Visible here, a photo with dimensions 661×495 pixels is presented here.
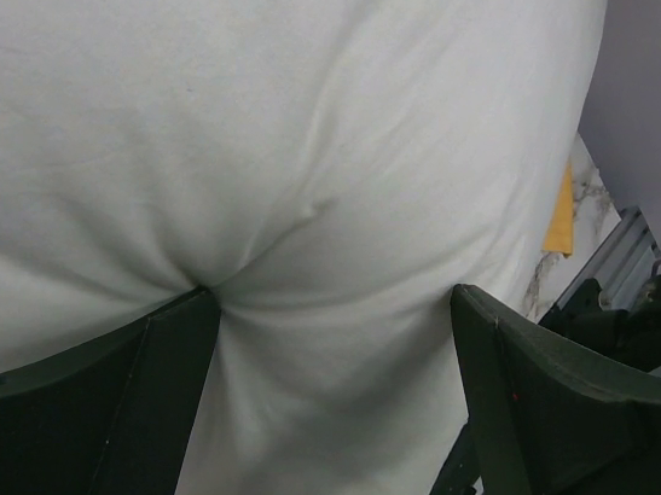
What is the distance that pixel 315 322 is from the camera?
0.435 feet

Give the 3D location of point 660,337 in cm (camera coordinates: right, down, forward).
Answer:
(30.6, 8.4, 42.2)

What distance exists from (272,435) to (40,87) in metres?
0.11

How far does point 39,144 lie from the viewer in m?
0.10

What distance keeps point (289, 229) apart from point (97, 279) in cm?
4.5

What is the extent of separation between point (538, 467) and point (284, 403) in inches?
3.08

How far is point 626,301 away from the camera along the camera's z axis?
24.83 inches

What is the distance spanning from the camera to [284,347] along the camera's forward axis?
13.5 cm

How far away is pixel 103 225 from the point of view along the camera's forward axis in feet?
0.34

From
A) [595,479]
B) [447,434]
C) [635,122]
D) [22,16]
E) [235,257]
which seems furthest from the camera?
[635,122]

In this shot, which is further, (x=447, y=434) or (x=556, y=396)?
(x=447, y=434)

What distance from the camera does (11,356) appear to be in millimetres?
104

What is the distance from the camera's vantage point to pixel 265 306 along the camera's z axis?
0.430 ft

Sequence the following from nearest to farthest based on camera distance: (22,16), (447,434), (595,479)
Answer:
(595,479), (22,16), (447,434)

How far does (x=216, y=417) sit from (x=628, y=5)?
731mm

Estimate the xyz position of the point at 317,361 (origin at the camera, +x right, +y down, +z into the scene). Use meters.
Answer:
(-0.004, 0.033, 0.137)

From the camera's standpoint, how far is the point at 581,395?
64 millimetres

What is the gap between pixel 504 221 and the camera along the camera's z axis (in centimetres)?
15.3

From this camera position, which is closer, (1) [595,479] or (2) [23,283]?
(1) [595,479]

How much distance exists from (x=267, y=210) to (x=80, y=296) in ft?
0.15

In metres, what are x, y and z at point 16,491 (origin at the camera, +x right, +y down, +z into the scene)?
(-0.042, 0.033, 0.066)
